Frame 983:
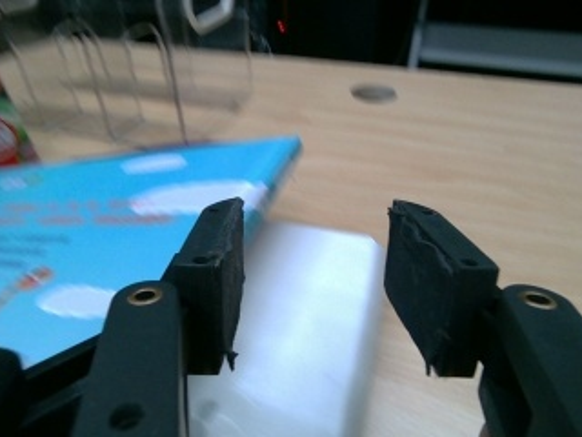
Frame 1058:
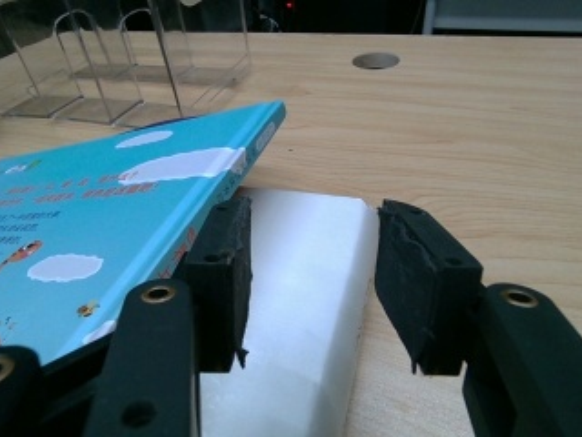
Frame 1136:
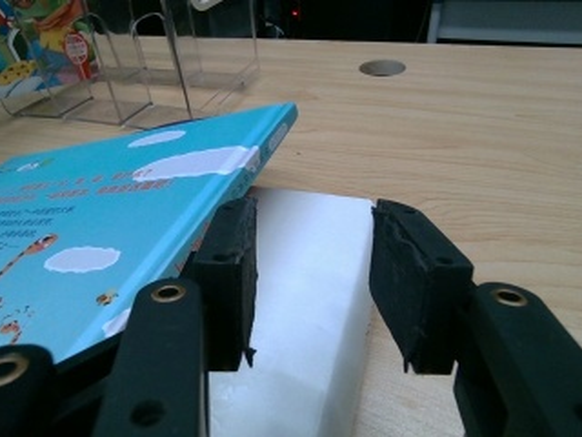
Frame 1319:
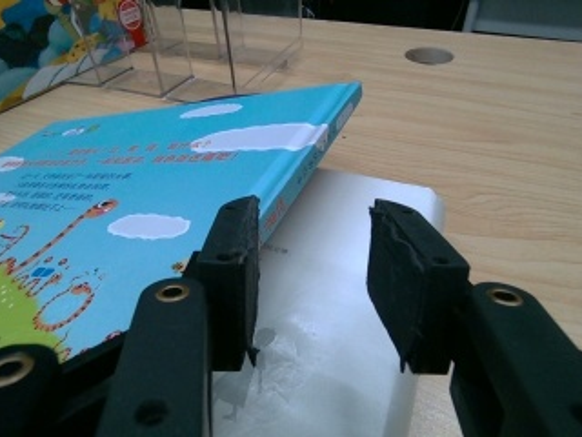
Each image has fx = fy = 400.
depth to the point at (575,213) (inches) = 9.1
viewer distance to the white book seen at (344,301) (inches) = 5.8
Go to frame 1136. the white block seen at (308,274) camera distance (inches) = 6.5
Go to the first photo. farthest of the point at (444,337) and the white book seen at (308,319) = white book seen at (308,319)
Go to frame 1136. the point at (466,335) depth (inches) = 2.8
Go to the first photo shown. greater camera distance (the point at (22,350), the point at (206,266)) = point at (22,350)
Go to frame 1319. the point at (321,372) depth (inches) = 5.0
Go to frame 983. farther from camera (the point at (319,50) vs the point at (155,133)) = point at (319,50)
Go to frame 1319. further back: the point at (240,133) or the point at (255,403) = point at (240,133)
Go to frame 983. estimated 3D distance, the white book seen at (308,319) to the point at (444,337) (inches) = 3.6
